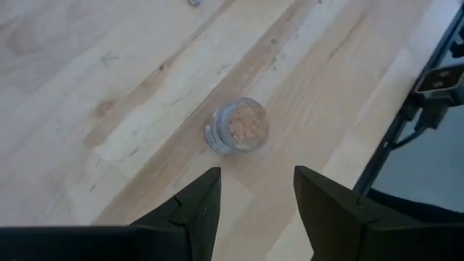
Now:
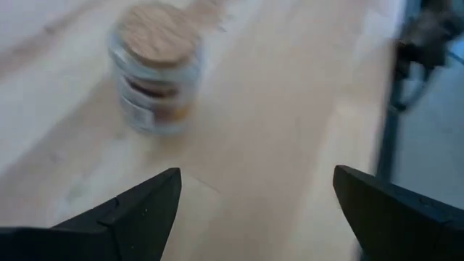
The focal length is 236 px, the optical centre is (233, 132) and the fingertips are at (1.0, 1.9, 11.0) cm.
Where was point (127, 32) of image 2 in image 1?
[233, 126]
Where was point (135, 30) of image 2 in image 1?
[238, 125]
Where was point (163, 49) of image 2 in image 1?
[250, 137]
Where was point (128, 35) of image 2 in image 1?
[233, 127]
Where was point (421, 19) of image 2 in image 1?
[436, 80]
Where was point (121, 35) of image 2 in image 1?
[229, 127]
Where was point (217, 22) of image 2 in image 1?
[273, 62]
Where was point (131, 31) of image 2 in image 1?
[235, 126]
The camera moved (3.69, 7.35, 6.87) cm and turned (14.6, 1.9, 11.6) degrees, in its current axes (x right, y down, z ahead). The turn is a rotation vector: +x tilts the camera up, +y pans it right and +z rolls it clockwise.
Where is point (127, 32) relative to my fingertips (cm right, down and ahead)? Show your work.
Same point in image 1: (233, 126)
Lens distortion: small
Without the rotation = (233, 126) rotated by (-14.6, -1.9, -11.6) degrees = (230, 188)
Disparity in y = 188 - 32 = 156 px
Pixels from centre = 188 - 132 = 56 px
Depth = (focal length · move down - pixels from centre · move ahead) / disparity = (236 · 7.35 - 56 · 6.87) / 156 = (1734.6 - 384.72) / 156 = 1349.88 / 156 = 8.7 cm
Right of the camera = (x - centre x) · depth / focal length = (127 - 233) · 8.7 / 236 = -3.9 cm
Down from the camera = (y - centre y) · depth / focal length = (32 - 132) · 8.7 / 236 = -3.7 cm
From the fingertips = (right, down, depth) - fingertips = (-3.9, -3.7, 8.7) - (1.0, 1.9, 11.0) = (-4.9, -5.6, -2.3) cm
Is that point where the fingertips would close? no
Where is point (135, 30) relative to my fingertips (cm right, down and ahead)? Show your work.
Same point in image 1: (238, 125)
Lens distortion: small
Without the rotation = (238, 125) rotated by (-14.6, -1.9, -11.6) degrees = (235, 186)
Disparity in y = 186 - 30 = 156 px
Pixels from centre = 186 - 132 = 54 px
Depth = (focal length · move down - pixels from centre · move ahead) / disparity = (236 · 7.35 - 54 · 6.87) / 156 = (1734.6 - 370.98) / 156 = 1363.62 / 156 = 8.7 cm
Right of the camera = (x - centre x) · depth / focal length = (135 - 233) · 8.7 / 236 = -3.6 cm
Down from the camera = (y - centre y) · depth / focal length = (30 - 132) · 8.7 / 236 = -3.8 cm
From the fingertips = (right, down, depth) - fingertips = (-3.6, -3.8, 8.7) - (1.0, 1.9, 11.0) = (-4.6, -5.7, -2.3) cm
Is that point where the fingertips would close? no
